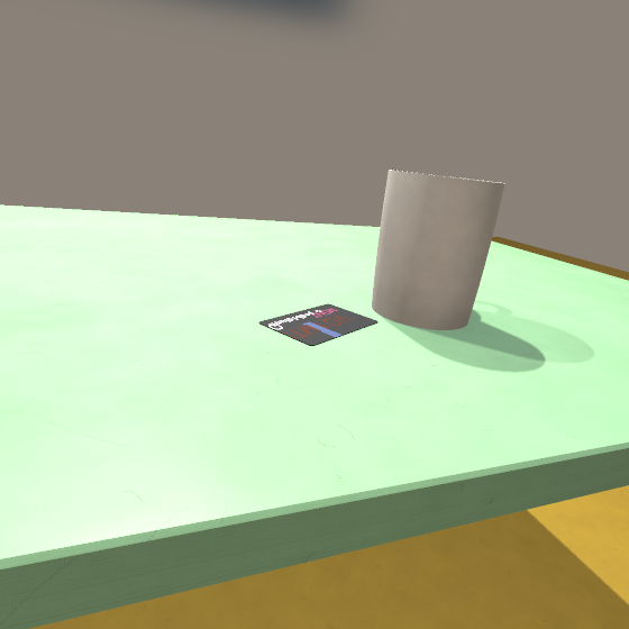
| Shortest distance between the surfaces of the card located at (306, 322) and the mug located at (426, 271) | 14 mm |
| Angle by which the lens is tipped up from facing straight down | 71 deg |
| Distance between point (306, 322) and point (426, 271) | 102 mm |
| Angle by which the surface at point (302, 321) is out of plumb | 90 deg |
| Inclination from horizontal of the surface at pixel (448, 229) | 89 deg |
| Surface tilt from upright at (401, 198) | 0 deg |
